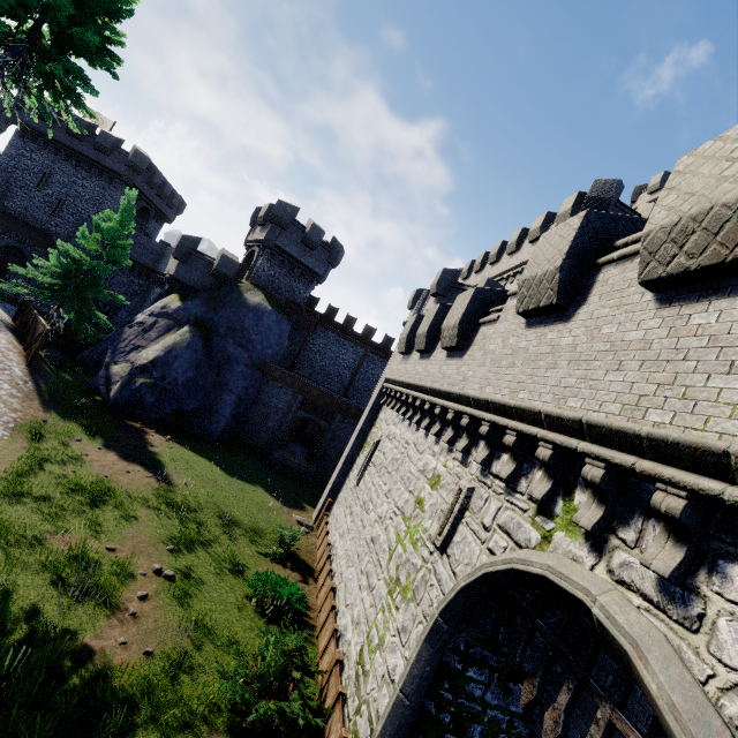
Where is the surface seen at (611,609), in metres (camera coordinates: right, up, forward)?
(2.50, -2.48, 3.81)

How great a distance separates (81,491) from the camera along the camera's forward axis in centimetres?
1255

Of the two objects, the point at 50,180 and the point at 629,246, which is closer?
the point at 629,246

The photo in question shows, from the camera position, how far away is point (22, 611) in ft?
25.7

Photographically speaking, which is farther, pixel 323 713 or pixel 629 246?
pixel 323 713

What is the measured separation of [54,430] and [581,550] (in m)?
19.0

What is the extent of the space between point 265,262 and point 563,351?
26826 mm

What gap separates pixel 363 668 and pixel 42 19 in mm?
22913

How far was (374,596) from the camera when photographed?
31.2 feet

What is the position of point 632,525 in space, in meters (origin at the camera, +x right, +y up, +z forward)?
(3.03, -1.80, 4.25)

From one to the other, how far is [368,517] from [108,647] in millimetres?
7451

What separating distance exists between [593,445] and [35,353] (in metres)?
23.2

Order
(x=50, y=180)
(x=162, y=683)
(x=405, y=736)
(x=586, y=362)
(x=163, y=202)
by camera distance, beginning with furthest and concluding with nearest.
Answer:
(x=163, y=202), (x=50, y=180), (x=162, y=683), (x=405, y=736), (x=586, y=362)

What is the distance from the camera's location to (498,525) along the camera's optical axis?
6.36 metres

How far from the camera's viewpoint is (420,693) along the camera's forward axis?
623 cm

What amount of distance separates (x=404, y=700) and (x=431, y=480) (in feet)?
14.6

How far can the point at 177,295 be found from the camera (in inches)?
1029

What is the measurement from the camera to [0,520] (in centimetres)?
956

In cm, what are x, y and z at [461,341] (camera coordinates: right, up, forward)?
(264, 77, 1049)

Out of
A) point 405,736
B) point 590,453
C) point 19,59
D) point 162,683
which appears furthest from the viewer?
point 19,59

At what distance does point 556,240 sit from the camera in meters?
7.12

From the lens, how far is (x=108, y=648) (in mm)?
7961

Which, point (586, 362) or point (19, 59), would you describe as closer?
point (586, 362)
